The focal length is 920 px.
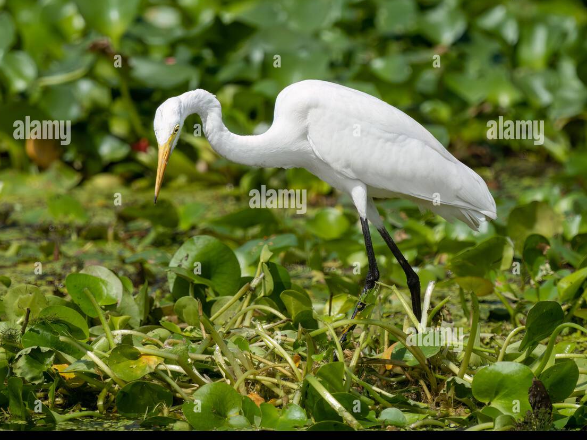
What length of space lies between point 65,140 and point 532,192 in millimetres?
2857

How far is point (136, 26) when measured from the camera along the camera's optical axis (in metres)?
6.24

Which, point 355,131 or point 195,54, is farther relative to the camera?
point 195,54

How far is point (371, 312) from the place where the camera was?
2.93 meters

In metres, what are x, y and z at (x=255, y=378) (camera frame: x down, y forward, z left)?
(0.50, 2.87, 0.12)

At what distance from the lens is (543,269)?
377cm

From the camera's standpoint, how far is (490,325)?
372 cm

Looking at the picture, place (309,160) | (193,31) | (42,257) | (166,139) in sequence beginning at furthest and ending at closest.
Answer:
(193,31) > (42,257) > (309,160) > (166,139)

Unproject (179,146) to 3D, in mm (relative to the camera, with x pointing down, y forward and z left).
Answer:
(-475, 5979, 737)

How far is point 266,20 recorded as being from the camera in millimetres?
6137

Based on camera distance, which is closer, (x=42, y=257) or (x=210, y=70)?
(x=42, y=257)

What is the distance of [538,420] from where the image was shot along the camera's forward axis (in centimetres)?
265

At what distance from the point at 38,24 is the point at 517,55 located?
11.1 ft

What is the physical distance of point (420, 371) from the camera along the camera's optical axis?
300 centimetres

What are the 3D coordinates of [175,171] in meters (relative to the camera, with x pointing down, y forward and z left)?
(-0.31, 5.86, 0.75)

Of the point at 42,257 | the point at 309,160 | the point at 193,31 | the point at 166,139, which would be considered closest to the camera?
the point at 166,139

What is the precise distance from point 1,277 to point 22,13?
10.9 feet

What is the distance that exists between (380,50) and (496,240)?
347cm

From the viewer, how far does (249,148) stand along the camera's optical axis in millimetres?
3292

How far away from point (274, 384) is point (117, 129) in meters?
3.51

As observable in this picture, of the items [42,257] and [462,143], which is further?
[462,143]

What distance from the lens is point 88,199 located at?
223 inches
